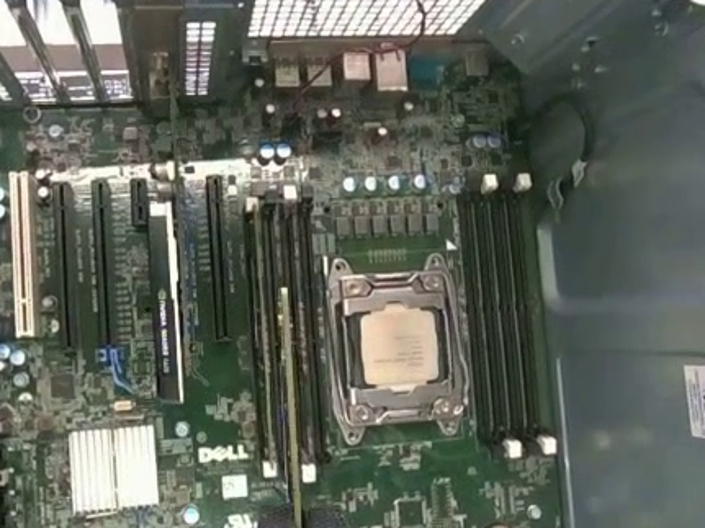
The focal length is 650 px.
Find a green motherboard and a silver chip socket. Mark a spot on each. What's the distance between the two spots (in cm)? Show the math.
Green motherboard: at (409, 484), depth ≈ 36.0 cm
Silver chip socket: at (396, 347), depth ≈ 35.7 cm
Gap in the image plane ≈ 7.7 cm
Depth gap = 36.0 - 35.7 = 0.3 cm
Total distance = √(gap in the image plane² + depth gap²) = √(7.7² + 0.3²) = 7.7 cm
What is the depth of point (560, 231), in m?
0.365
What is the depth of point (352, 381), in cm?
35.6
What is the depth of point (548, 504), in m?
0.369
